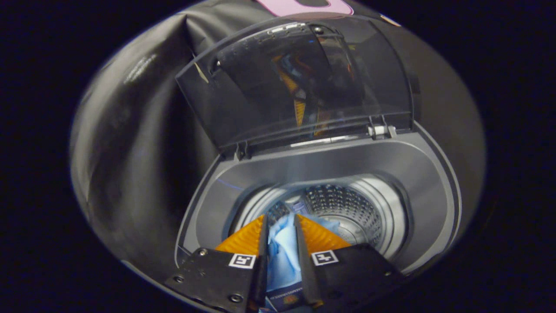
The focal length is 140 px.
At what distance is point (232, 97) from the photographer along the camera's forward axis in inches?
11.33

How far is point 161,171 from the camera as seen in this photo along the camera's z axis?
247 millimetres

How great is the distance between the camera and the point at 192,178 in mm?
327

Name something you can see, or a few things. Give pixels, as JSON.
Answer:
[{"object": "washing machine", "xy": [330, 161]}, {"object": "lid", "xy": [299, 82]}]

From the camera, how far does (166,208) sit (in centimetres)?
24.2

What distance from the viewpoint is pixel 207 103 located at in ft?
0.964

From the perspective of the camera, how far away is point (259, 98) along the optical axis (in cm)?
28.5

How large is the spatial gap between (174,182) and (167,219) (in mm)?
110

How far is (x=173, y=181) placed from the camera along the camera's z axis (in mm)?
278

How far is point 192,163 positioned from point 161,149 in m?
0.100

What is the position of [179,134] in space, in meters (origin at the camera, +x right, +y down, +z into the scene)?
(-0.249, -0.079, 0.278)

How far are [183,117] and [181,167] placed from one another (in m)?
0.143

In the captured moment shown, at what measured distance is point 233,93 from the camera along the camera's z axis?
0.283 m

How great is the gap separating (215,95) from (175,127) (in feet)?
0.434

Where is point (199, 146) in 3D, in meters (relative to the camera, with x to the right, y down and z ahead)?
(-0.215, -0.049, 0.332)
